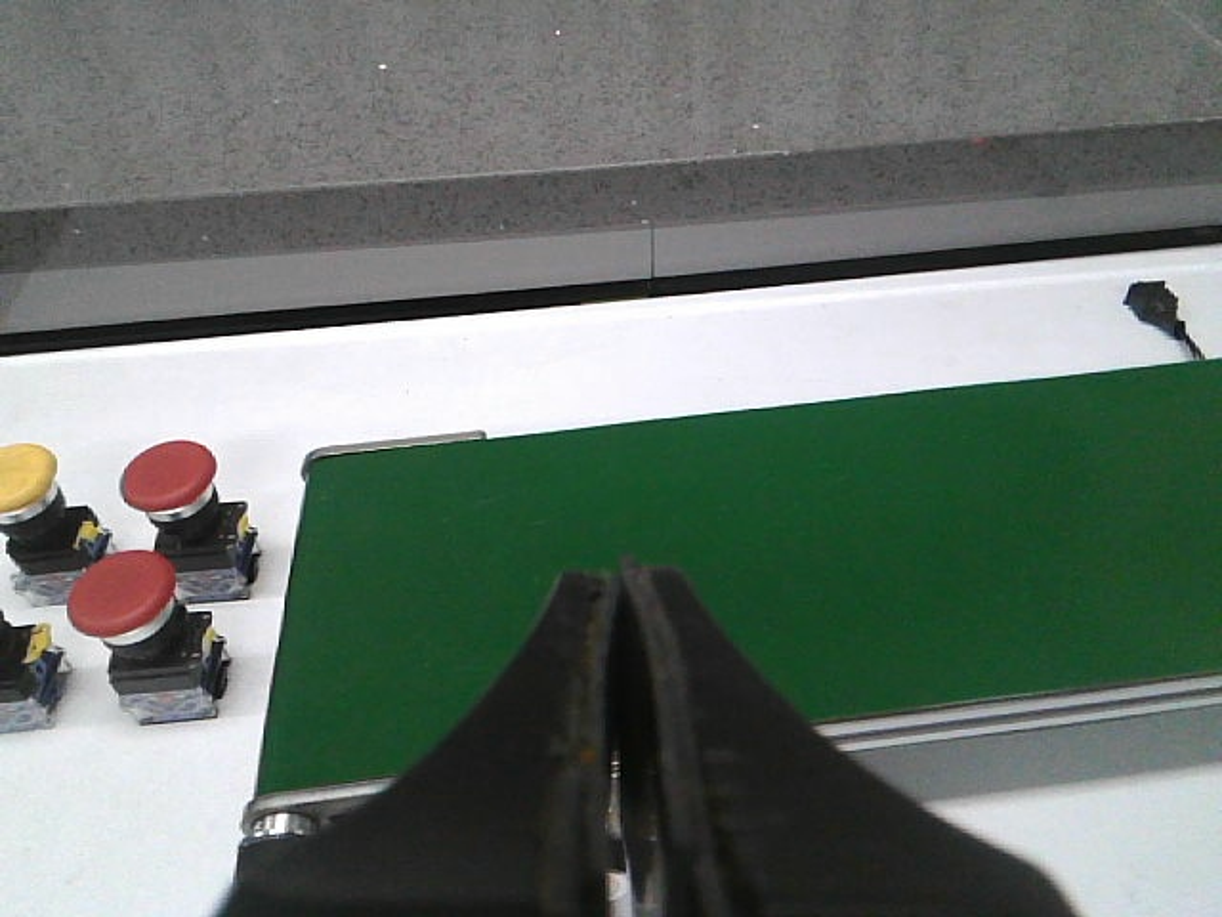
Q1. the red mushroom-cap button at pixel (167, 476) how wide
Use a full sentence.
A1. Side to side, the width of the red mushroom-cap button at pixel (167, 476) is about 3.7 centimetres.

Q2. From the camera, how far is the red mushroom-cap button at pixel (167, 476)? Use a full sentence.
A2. Judging by eye, the red mushroom-cap button at pixel (167, 476) is 39.3 centimetres from the camera.

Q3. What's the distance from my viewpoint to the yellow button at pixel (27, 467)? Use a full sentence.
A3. In this image, the depth of the yellow button at pixel (27, 467) is roughly 39.9 centimetres.

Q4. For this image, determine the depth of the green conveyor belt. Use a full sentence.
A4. Seen from the camera, the green conveyor belt lies at a depth of 35.8 centimetres.

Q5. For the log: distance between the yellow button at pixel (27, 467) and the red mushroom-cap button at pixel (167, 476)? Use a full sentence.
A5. The distance separating the yellow button at pixel (27, 467) and the red mushroom-cap button at pixel (167, 476) is roughly 6.2 centimetres.

